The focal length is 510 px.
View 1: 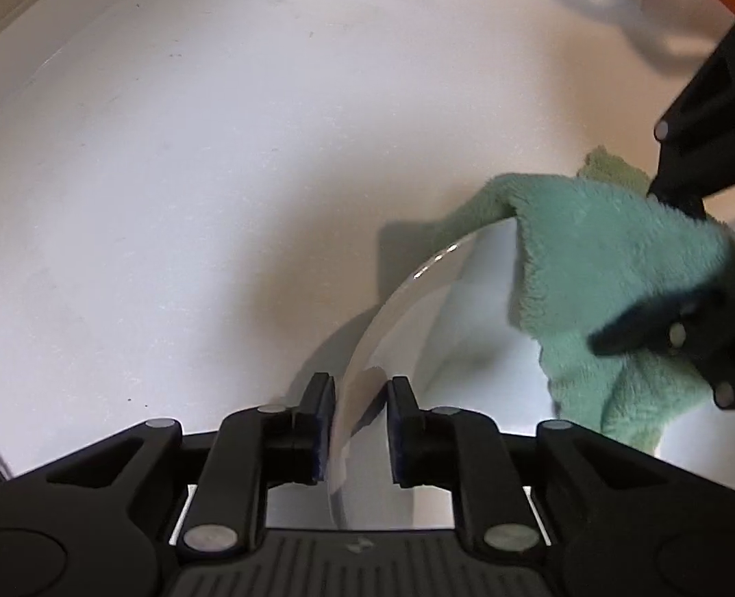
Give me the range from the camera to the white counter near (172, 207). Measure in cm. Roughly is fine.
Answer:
Roughly 26 centimeters from the viewpoint.
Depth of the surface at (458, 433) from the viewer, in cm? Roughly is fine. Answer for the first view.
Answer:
The depth is 10 centimeters.
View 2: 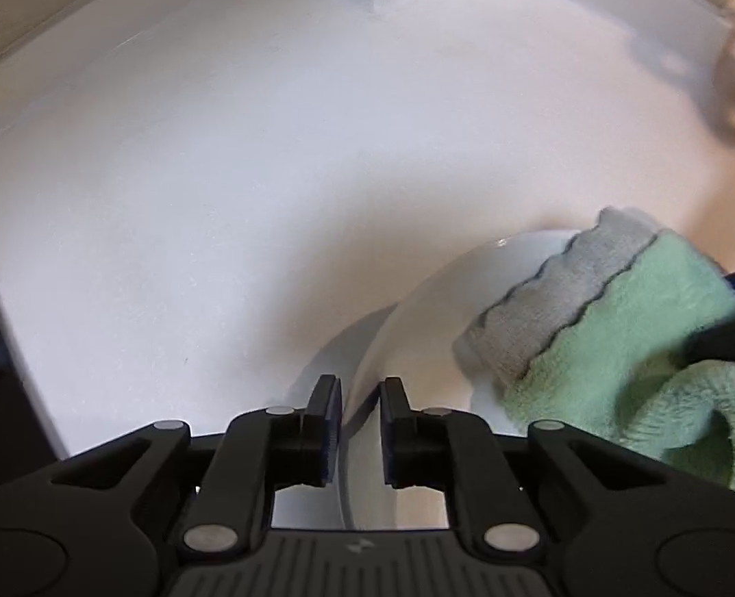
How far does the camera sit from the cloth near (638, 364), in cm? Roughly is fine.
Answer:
I'd say 18 centimeters.
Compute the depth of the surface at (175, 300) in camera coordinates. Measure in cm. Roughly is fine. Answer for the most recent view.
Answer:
About 28 centimeters.
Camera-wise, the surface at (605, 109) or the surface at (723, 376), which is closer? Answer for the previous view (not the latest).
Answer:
The surface at (723, 376) is nearer the lens.
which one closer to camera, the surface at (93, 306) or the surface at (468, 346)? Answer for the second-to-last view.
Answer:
Closer: the surface at (468, 346)
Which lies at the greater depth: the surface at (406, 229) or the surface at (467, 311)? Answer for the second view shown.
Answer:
The surface at (406, 229) is further.
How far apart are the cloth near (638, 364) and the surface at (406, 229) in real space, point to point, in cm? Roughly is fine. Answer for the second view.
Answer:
~16 centimeters
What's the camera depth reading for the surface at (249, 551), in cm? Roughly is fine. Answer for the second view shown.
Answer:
The surface at (249, 551) sits about 6 centimeters away.
